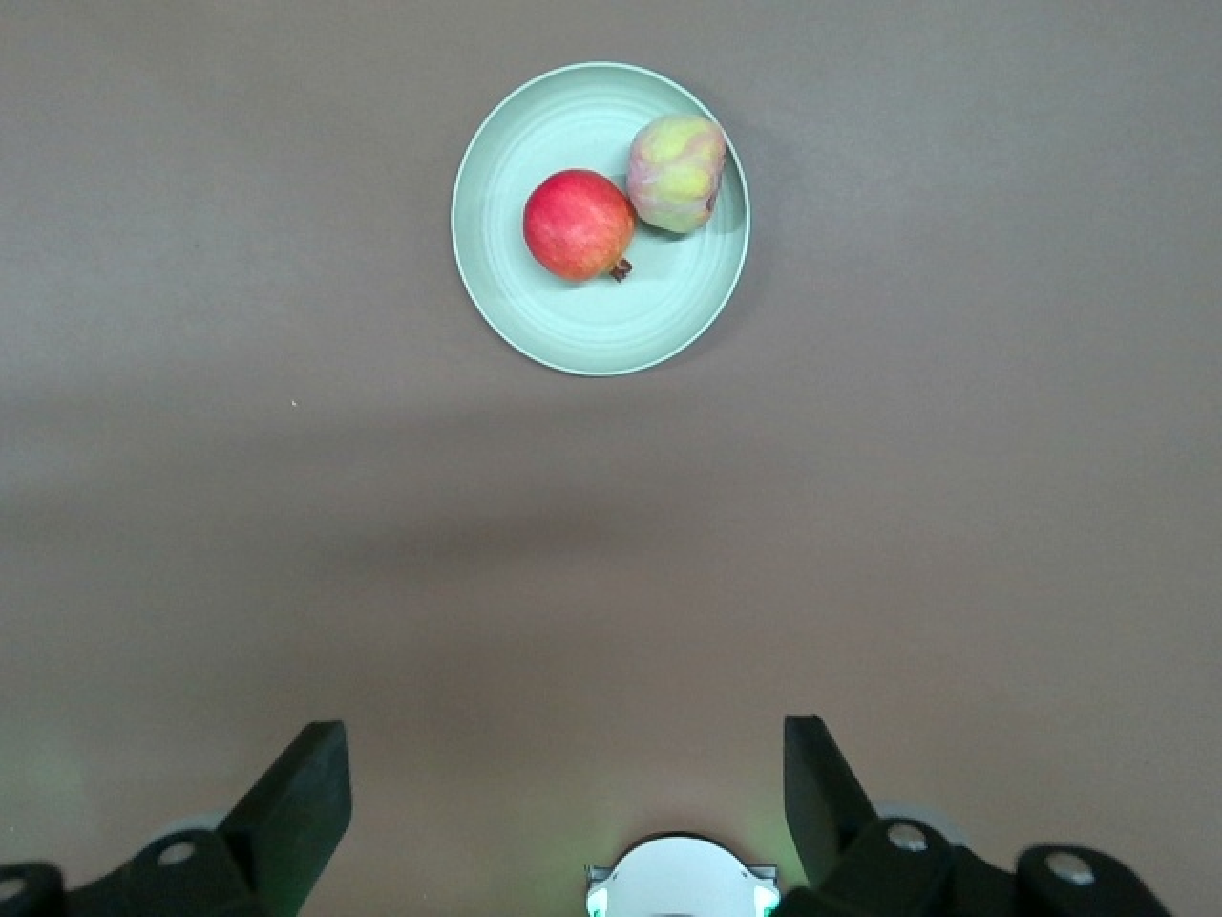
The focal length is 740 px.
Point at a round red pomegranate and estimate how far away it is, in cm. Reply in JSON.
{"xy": [579, 220], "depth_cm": 50.8}
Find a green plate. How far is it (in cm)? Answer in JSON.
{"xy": [579, 115], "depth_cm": 55.4}
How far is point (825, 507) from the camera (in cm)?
61.8
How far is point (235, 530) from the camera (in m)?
0.67
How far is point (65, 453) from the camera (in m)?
0.67
